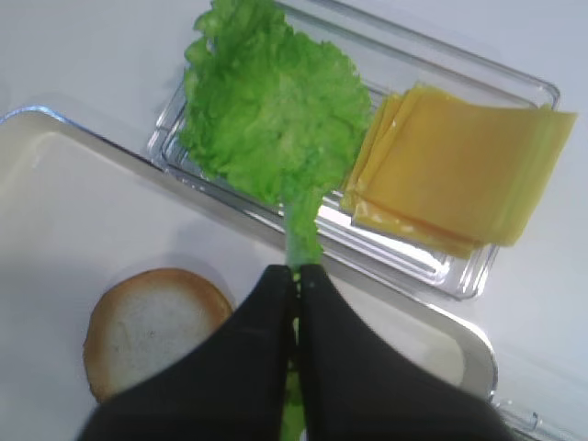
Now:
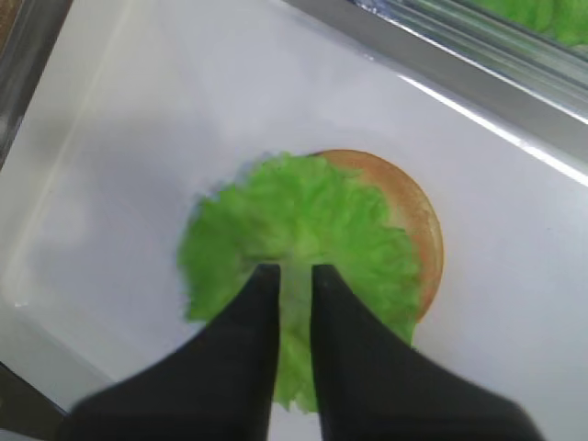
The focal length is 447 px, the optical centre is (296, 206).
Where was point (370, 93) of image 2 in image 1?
[189, 229]
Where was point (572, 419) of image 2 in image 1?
out of view
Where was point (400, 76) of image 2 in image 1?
[209, 218]
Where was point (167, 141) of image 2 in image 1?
[34, 268]
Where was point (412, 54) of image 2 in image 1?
[212, 205]
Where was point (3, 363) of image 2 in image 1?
out of view
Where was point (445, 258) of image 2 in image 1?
hidden
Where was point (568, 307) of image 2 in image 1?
hidden
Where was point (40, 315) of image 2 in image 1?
out of view
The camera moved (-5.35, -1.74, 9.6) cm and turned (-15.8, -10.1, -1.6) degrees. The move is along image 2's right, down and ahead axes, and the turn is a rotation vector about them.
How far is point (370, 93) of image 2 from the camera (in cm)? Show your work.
In image 1: (189, 229)
Lens distortion: small
Corrected for the turn = (189, 229) rotated by (15.8, 10.1, 1.6) degrees = (270, 103)
Shift in x = 270 - 370 = -100 px
Pixels from centre = 270 - 296 = -26 px
Depth = (focal length * move right - pixels from centre * move ahead) / shift = (447 * (-5.35) - (-26) * 9.6) / (-100) = (-2391.45 - (-249.6)) / (-100) = -2141.85 / (-100) = 21.4 cm
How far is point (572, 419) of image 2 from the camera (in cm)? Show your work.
In image 1: out of view, so can't triangulate
Estimated depth ≈ 20.7 cm
